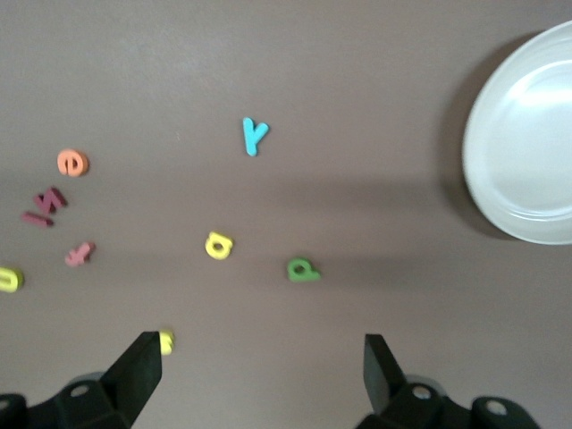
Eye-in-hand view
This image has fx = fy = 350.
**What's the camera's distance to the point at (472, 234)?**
14 inches

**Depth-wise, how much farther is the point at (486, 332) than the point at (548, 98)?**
3 inches

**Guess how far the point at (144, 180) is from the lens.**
14 inches

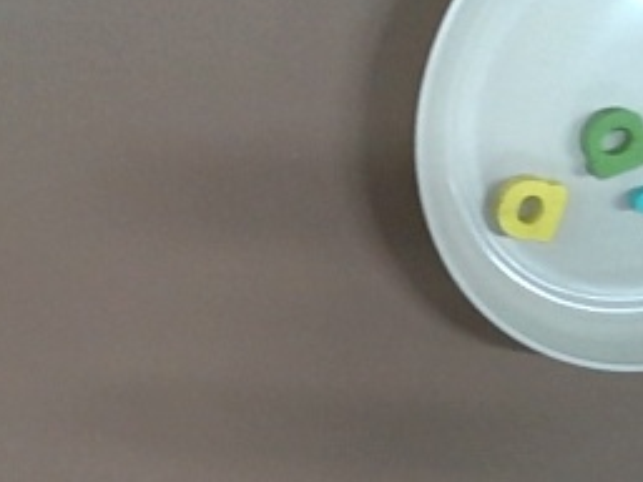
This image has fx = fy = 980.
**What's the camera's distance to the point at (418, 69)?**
15 inches

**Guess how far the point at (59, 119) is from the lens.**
14 inches

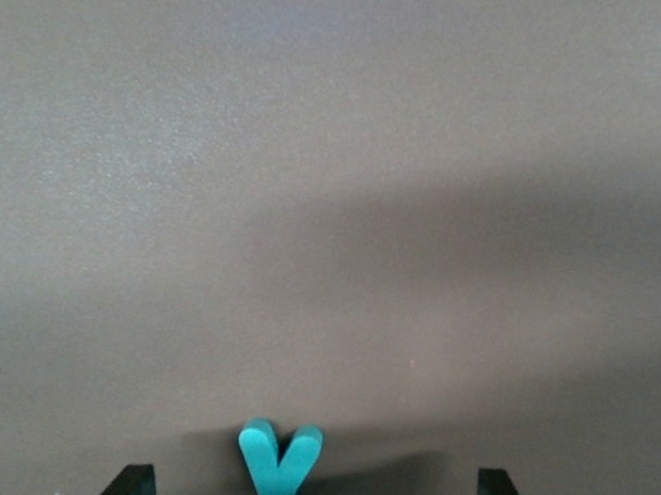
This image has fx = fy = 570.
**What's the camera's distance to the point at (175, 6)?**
6 inches

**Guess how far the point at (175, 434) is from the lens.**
7 inches

